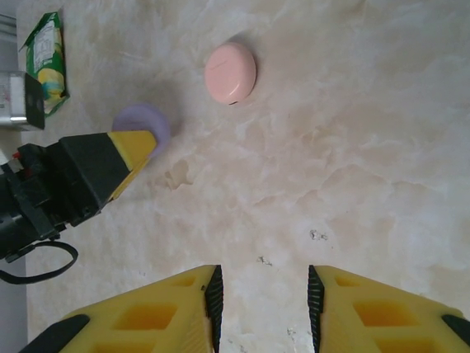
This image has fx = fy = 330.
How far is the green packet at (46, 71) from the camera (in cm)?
52.8
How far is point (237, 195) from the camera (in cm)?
27.3
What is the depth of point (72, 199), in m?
0.243
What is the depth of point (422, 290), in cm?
18.1
